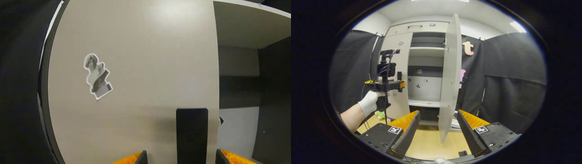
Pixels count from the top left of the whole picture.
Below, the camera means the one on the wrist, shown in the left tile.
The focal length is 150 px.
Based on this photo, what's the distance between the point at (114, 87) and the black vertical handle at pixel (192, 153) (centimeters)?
12.6 cm.
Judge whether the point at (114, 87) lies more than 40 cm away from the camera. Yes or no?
No.
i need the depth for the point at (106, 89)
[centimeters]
18.1 cm.
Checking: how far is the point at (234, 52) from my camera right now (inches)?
16.1 in.
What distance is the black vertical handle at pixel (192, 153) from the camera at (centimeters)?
12.6 cm.
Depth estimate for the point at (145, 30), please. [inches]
6.9 in.
